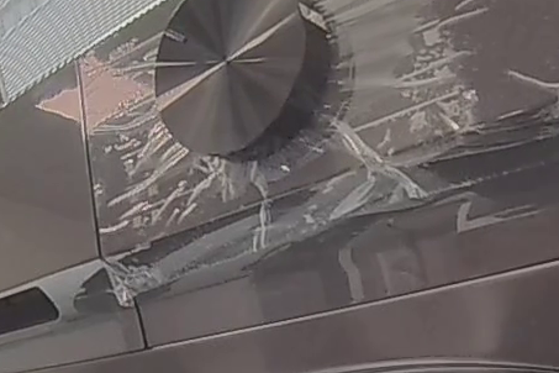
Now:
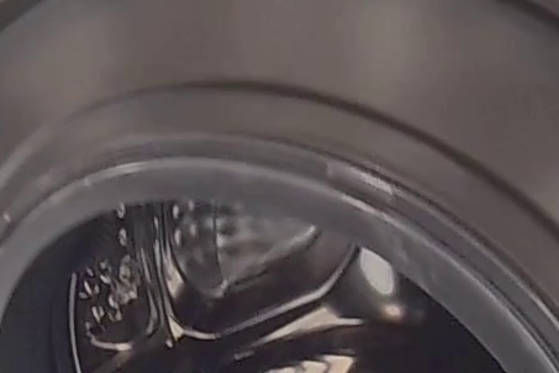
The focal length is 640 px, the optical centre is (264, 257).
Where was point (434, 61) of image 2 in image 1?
out of view
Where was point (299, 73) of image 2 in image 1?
out of view
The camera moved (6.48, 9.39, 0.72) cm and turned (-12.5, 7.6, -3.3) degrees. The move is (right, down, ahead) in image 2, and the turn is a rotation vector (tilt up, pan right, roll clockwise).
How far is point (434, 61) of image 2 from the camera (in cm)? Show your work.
In image 1: out of view, so can't triangulate
Depth by eye ≈ 17.3 cm
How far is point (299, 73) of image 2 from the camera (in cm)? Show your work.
In image 1: out of view, so can't triangulate
Depth by eye ≈ 19.5 cm
